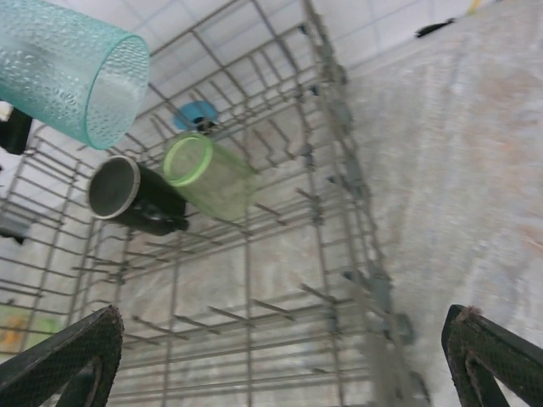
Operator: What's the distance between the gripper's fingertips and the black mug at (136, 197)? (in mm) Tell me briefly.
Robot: Around 324 millimetres, I'd say.
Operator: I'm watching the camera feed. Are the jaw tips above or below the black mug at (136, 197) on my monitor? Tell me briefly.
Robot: In the picture, the jaw tips are below the black mug at (136, 197).
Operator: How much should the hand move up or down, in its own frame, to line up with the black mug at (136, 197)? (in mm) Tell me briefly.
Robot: Move the gripper 84 millimetres down.
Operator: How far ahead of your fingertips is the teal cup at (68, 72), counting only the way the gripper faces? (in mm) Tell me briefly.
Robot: 117 millimetres.
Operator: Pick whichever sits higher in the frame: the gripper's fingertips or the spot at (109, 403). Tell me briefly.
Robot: The gripper's fingertips are higher in the frame.
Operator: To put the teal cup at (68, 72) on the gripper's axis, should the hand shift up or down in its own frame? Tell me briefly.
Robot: Shift up.
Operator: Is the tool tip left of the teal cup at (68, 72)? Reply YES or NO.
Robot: NO
